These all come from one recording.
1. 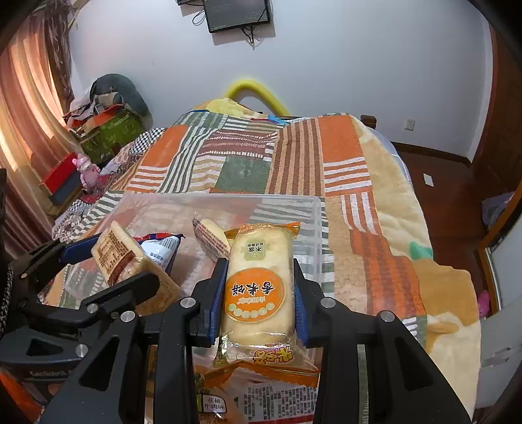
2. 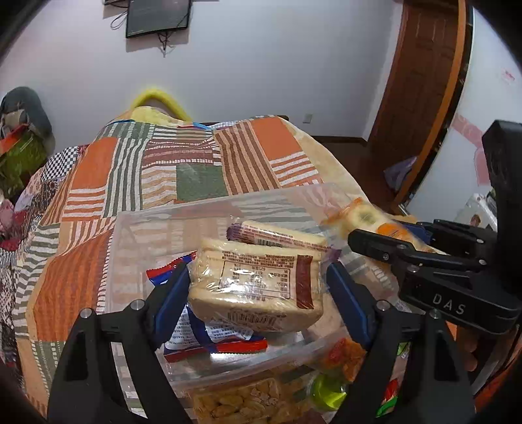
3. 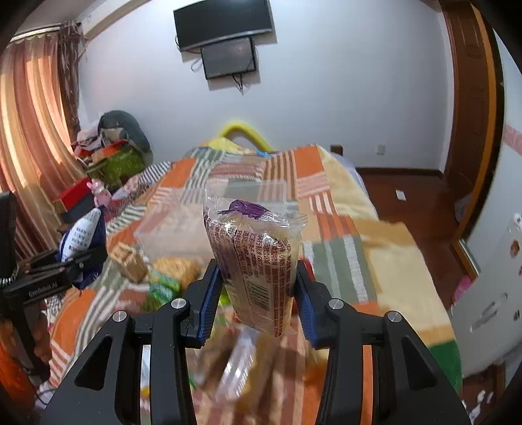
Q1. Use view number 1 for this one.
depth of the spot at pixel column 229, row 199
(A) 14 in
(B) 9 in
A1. A

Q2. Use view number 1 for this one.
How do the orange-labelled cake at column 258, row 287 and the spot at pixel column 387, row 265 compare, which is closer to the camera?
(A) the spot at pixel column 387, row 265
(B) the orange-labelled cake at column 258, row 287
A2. B

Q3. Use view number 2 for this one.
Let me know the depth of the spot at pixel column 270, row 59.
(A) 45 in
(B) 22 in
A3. A

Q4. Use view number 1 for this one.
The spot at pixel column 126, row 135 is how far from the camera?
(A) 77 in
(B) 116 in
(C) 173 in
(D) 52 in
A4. D

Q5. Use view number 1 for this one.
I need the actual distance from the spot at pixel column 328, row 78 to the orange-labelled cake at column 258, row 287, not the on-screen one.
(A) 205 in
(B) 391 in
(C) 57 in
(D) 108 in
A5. C

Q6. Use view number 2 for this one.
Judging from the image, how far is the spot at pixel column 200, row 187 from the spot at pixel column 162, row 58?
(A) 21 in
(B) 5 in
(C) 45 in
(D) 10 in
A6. C

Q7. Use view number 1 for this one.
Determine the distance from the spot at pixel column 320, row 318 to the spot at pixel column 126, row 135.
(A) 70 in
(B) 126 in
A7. A

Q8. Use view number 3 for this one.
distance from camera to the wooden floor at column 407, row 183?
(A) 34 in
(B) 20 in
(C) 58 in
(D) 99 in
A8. C

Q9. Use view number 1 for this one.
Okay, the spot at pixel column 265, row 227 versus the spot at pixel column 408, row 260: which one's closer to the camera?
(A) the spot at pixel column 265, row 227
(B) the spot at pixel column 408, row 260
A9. A

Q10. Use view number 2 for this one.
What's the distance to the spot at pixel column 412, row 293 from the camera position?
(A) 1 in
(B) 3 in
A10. B

